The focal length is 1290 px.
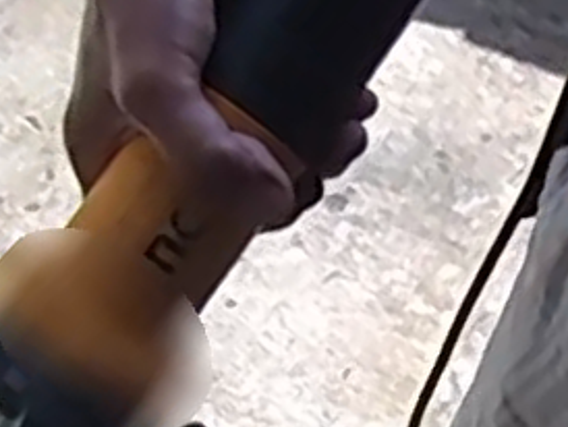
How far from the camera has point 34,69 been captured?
5.733ft

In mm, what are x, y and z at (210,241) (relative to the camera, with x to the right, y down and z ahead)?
(-25, 10, 439)

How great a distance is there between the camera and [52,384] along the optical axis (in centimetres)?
41.6

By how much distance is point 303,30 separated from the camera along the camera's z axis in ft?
1.47

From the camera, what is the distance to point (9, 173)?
1609mm

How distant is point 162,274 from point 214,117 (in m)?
0.06

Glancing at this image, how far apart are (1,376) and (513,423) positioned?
27.1cm

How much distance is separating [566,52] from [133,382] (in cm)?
153.8

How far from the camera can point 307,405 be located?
4.630 feet

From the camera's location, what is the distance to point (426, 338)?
146.6cm

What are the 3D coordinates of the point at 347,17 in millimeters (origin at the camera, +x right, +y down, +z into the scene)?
(22, -68, 452)

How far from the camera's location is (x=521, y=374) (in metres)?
0.58

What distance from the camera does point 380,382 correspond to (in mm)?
1431

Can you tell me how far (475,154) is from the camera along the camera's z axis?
169.6cm

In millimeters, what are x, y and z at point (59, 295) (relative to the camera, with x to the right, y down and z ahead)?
(-73, 27, 417)
